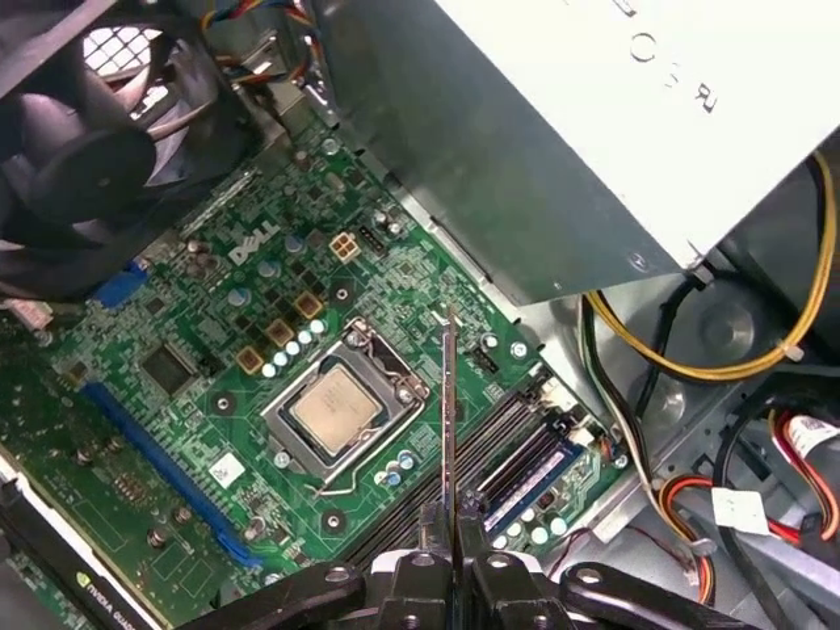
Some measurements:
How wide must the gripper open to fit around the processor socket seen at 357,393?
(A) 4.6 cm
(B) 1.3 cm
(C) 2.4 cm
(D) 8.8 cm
(A) 4.6 cm
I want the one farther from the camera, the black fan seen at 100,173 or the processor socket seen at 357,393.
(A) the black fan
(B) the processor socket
(B) the processor socket
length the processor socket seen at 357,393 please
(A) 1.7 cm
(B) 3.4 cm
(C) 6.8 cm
(C) 6.8 cm
